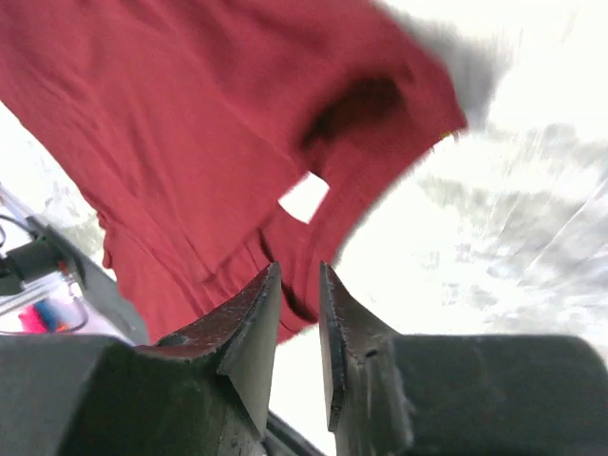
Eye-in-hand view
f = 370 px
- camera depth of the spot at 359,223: 7.8 inches
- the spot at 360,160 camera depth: 7.0 inches
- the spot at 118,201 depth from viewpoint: 15.1 inches
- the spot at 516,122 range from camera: 5.2 inches
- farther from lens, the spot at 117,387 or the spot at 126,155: the spot at 126,155
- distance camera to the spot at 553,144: 5.1 inches
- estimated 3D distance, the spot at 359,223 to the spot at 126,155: 9.0 inches
